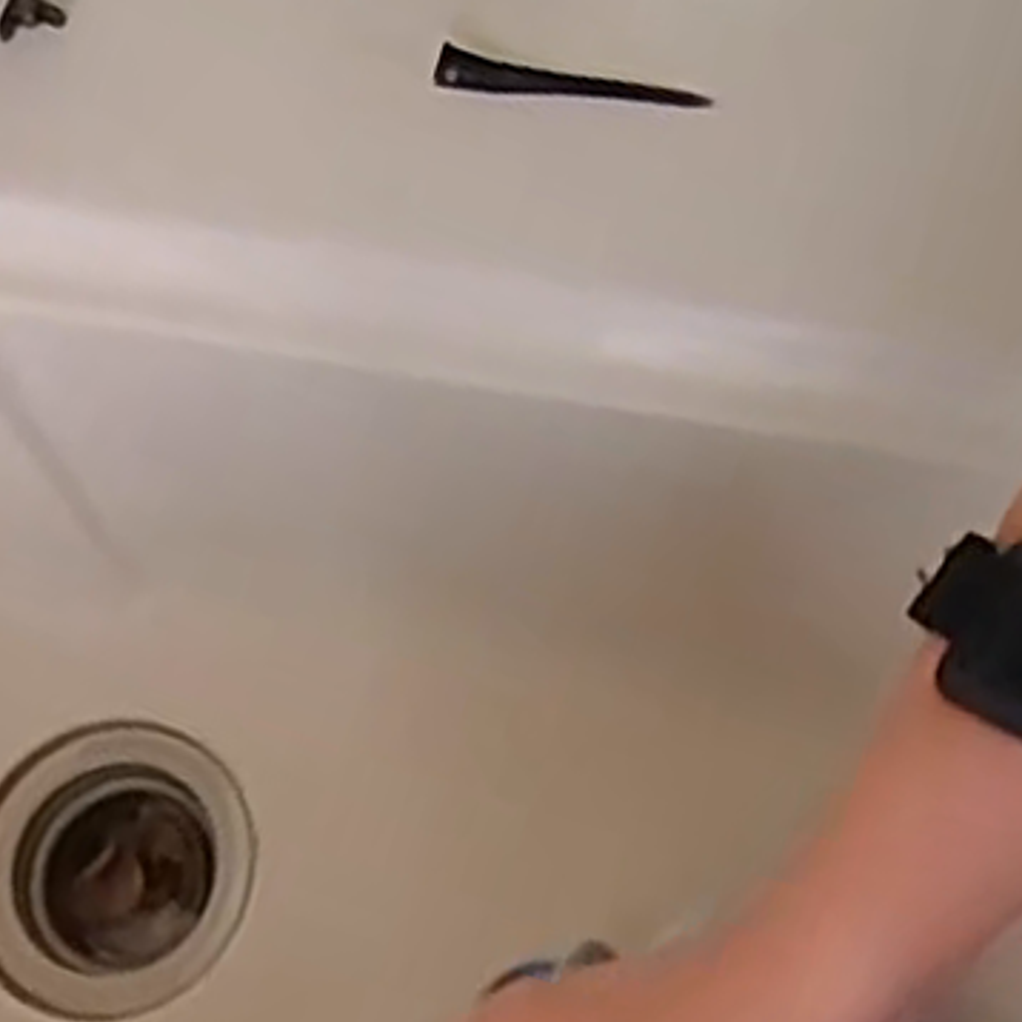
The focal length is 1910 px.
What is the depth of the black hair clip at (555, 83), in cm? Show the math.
Edges: (437, 55), (708, 108)
True span ~ 8.7 cm
Apparent span = sqrt((708 - 437)**2 + (108 - 55)**2) = 276 px
Distance = focal length * true span / apparent span = 1910 * 8.7 / 276 = 60.2 cm
